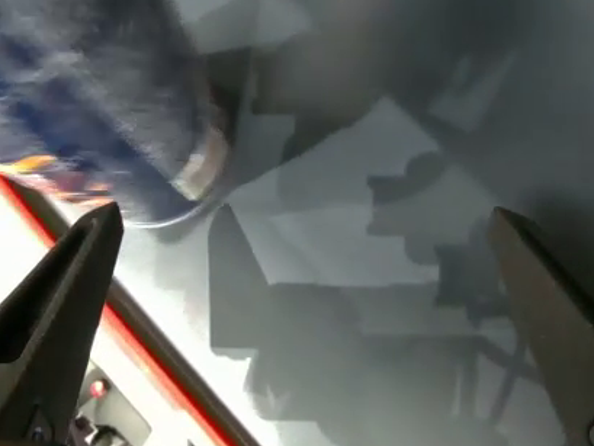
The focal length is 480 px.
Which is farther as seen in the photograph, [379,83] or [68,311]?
[379,83]

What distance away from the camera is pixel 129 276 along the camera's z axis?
198 millimetres

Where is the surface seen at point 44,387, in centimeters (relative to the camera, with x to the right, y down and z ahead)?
(-4.2, 2.7, 7.7)

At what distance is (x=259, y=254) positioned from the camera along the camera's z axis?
0.667ft

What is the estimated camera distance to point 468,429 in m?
0.190

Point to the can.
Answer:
[87,92]

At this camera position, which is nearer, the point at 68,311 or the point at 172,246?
the point at 68,311

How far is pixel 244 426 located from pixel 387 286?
0.082 m

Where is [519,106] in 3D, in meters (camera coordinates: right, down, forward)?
(0.091, -0.048, 0.201)

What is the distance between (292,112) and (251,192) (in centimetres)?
4.0

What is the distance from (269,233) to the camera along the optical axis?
0.205 meters

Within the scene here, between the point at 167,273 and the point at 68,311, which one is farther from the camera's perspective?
the point at 167,273

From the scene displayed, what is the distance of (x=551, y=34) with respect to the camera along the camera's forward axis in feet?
0.676

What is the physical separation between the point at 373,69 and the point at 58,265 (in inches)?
6.42

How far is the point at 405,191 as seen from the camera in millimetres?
204

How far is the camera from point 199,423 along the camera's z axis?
179 millimetres

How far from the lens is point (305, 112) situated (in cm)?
21.3

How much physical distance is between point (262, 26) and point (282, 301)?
4.92 inches
